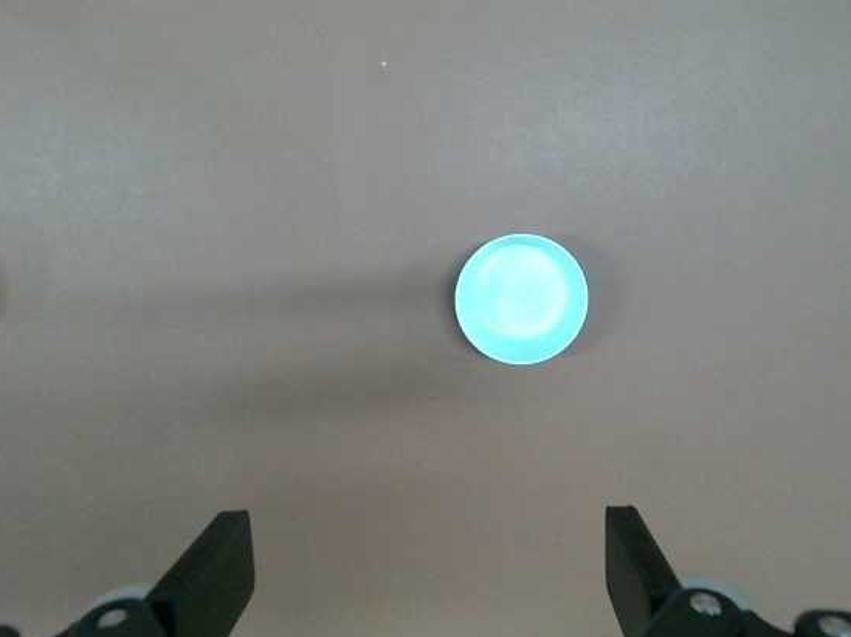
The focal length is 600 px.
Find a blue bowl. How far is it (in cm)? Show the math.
Pixel: (521, 293)
Edge pixels: (454, 299), (586, 299)
Span in pixels = 586 - 454 = 132 px
Physical span ~ 12.4 cm
Distance = focal length * physical span / span in pixels = 600 * 12.4 / 132 = 56.4 cm
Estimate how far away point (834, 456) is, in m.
0.600
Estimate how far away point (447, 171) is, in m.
0.568
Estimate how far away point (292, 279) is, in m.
0.594
